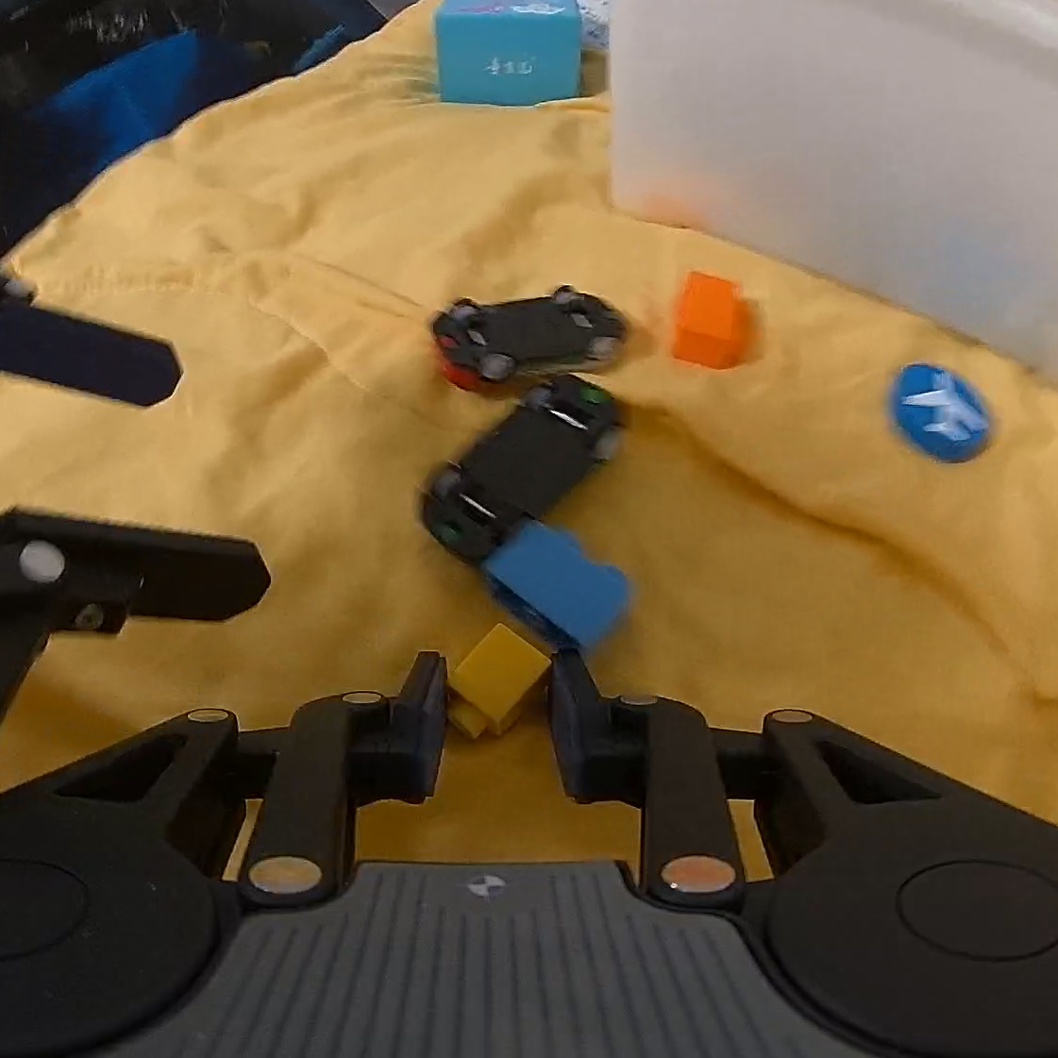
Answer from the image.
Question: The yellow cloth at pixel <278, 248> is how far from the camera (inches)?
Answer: 10.3in.

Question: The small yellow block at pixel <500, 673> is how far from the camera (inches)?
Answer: 5.7in.

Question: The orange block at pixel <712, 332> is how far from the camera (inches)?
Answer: 8.4in.

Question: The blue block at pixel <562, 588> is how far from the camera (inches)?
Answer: 6.4in.

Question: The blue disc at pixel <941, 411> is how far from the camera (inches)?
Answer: 7.7in.

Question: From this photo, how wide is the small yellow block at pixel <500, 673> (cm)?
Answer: 2.5cm.

